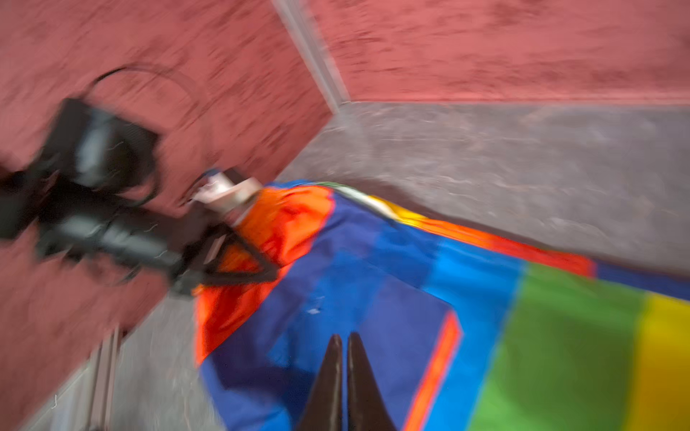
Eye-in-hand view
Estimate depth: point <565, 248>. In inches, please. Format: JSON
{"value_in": 8.6}

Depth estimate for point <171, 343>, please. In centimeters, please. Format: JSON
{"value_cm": 41.4}

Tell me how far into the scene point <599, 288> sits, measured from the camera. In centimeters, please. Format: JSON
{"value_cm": 18.2}

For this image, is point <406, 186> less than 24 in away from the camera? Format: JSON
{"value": true}

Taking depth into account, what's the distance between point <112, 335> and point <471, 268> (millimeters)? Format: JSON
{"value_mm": 712}

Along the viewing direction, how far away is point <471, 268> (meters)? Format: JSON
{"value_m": 0.230}

